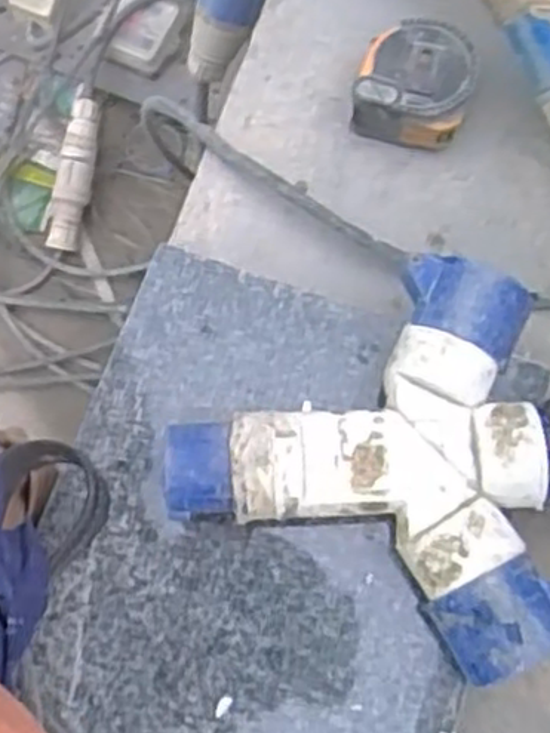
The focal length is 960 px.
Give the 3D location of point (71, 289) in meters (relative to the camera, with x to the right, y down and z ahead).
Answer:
(-0.275, -0.104, 1.286)

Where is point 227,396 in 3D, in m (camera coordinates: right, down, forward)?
(-0.025, 0.015, 0.505)

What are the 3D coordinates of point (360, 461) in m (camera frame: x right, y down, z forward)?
(0.039, 0.043, 0.456)

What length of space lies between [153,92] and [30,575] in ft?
3.323

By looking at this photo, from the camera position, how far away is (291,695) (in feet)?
1.548

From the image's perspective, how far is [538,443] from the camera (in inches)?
17.53

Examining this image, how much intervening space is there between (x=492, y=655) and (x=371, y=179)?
0.271 metres

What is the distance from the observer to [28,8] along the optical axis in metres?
1.293

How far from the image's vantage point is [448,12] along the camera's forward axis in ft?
1.817

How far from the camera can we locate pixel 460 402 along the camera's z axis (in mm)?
460

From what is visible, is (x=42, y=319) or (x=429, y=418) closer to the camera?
(x=429, y=418)

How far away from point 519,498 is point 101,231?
37.59 inches

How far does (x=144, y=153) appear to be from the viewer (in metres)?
1.324

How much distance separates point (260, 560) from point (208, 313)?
0.129 m

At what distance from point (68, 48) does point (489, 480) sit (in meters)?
1.058

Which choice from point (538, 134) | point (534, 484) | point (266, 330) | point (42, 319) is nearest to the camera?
point (534, 484)

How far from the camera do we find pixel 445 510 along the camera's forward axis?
45.0 cm

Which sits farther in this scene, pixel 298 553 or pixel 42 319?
pixel 42 319

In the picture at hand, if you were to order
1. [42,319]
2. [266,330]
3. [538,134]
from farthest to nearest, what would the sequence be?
[42,319]
[538,134]
[266,330]

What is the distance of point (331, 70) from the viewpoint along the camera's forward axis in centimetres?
57.7

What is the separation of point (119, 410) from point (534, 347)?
0.228m

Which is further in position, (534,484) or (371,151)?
(371,151)

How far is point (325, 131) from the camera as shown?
22.66 inches
